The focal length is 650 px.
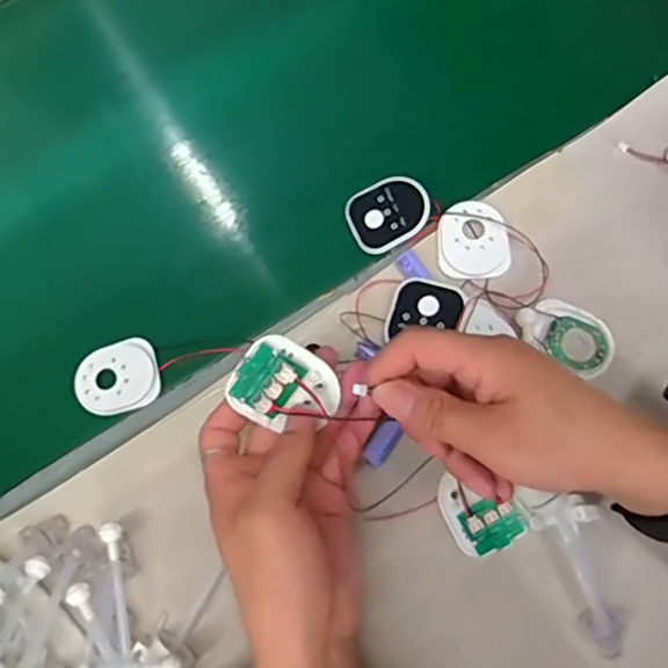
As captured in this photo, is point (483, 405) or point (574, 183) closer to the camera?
point (483, 405)

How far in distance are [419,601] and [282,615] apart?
13.2 centimetres

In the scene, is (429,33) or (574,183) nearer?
(574,183)

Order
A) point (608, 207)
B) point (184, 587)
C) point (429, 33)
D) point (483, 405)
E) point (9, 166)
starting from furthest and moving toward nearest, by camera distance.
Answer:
point (429, 33)
point (9, 166)
point (608, 207)
point (184, 587)
point (483, 405)

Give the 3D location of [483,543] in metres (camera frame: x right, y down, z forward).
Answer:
(0.091, 0.128, 0.396)

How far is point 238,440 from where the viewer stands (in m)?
0.36

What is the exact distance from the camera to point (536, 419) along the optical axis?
0.30m

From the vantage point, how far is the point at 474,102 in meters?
0.92

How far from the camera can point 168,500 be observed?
429 mm

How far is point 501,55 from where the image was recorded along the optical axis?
86.9 cm

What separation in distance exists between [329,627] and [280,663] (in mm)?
29

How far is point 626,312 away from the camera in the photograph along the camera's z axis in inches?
17.31

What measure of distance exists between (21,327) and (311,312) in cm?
31.2

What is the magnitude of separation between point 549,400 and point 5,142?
54.7cm

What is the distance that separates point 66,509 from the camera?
41.7 cm

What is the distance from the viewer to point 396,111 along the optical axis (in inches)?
37.82

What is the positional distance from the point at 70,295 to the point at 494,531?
1.509ft

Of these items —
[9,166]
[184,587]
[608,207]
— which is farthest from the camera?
[9,166]

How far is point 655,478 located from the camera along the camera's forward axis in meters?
0.30

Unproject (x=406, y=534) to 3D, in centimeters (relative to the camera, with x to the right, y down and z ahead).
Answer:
(4.5, 12.5, 40.4)

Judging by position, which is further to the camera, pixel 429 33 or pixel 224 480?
pixel 429 33

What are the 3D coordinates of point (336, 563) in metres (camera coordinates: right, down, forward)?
(0.001, 0.116, 0.329)

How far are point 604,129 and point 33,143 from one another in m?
0.51
